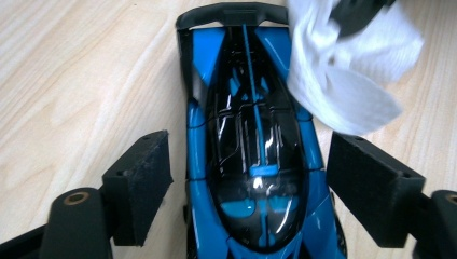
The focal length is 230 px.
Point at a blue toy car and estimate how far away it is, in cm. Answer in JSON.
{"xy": [261, 213], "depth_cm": 9.1}
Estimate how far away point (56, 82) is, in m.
0.137
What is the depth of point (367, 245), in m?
0.120
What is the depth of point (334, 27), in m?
0.099
